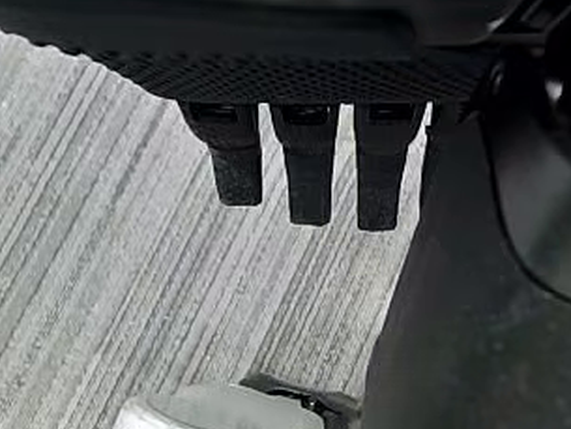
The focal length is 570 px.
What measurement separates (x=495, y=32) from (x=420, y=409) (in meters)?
0.05

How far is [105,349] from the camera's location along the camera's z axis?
0.59 meters

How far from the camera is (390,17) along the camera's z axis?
0.186 feet

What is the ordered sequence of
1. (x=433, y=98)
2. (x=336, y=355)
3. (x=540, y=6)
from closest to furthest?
(x=540, y=6) < (x=433, y=98) < (x=336, y=355)

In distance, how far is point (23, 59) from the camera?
666 millimetres

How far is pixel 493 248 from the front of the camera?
59mm

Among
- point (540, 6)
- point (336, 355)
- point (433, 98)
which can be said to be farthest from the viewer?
point (336, 355)

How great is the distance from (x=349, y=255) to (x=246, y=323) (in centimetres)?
12.5

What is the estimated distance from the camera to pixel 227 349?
58.1cm

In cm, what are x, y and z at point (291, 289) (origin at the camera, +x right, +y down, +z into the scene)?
(0.6, 7.7, 58.4)

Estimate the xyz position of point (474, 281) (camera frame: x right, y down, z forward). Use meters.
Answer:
(0.021, 0.008, 0.062)

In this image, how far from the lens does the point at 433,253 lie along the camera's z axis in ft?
0.23

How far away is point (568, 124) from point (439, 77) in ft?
0.07

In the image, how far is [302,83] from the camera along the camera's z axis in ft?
0.27

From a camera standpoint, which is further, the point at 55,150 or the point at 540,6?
the point at 55,150

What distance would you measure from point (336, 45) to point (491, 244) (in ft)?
0.09

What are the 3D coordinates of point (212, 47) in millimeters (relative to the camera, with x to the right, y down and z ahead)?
(-8, -19, 66)

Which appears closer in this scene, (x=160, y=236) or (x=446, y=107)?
(x=446, y=107)

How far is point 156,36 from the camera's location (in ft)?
0.21

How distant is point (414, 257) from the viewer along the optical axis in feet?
0.24

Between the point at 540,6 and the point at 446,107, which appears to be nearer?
the point at 540,6

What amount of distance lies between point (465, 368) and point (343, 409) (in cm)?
49.9

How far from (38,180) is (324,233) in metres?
0.31
